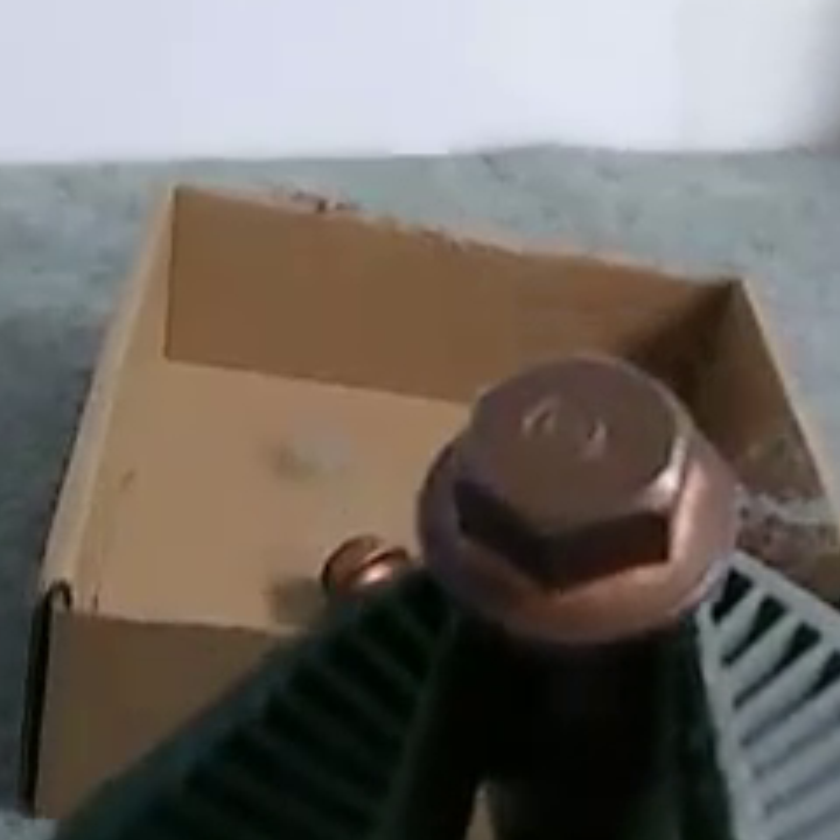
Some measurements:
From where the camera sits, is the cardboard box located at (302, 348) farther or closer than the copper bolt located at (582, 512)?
farther
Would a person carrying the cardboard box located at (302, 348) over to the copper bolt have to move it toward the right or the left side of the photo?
right
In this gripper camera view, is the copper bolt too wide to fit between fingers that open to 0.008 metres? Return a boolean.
true
